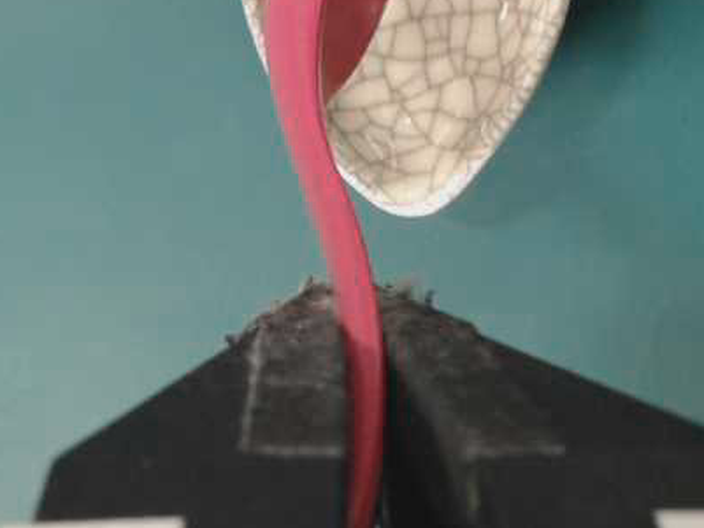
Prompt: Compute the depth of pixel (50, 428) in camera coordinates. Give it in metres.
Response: 0.265 m.

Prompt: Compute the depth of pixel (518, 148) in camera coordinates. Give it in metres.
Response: 0.239 m.

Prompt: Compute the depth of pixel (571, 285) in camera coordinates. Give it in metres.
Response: 0.243 m.

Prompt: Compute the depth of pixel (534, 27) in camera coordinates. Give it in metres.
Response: 0.212 m.

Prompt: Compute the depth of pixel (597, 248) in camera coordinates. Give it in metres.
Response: 0.241 m.

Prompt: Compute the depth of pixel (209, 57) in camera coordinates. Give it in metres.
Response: 0.243 m.

